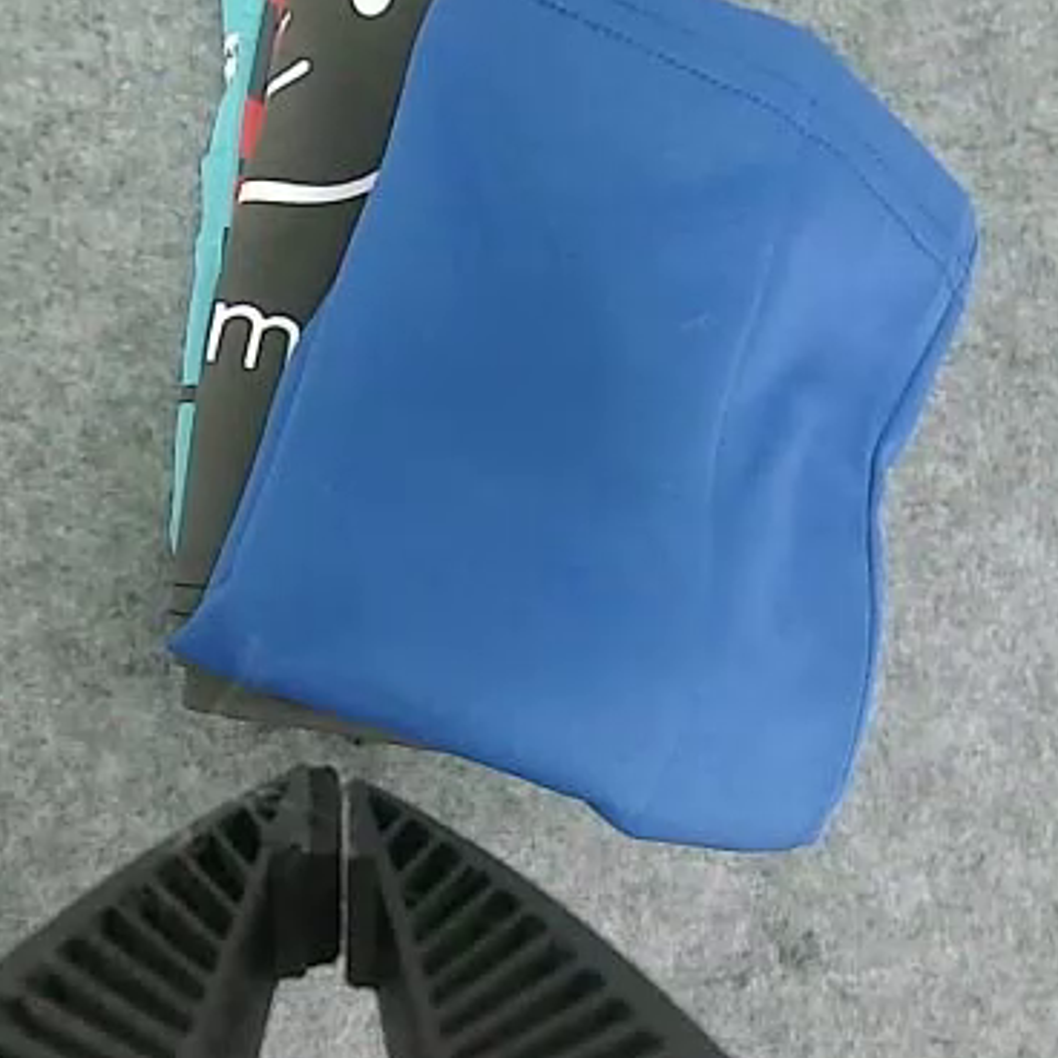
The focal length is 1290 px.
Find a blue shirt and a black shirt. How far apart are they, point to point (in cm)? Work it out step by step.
Blue shirt: pixel (608, 395), depth ≈ 26.7 cm
Black shirt: pixel (306, 165), depth ≈ 27.8 cm
Offset in the image plane ≈ 8.1 cm
Depth offset = 27.8 - 26.7 = 1.1 cm
Distance = √(offset in the image plane² + depth offset²) = √(8.1² + 1.1²) = 8.2 cm
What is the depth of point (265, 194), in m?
0.276
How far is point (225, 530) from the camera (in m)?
0.276
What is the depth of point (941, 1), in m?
0.396
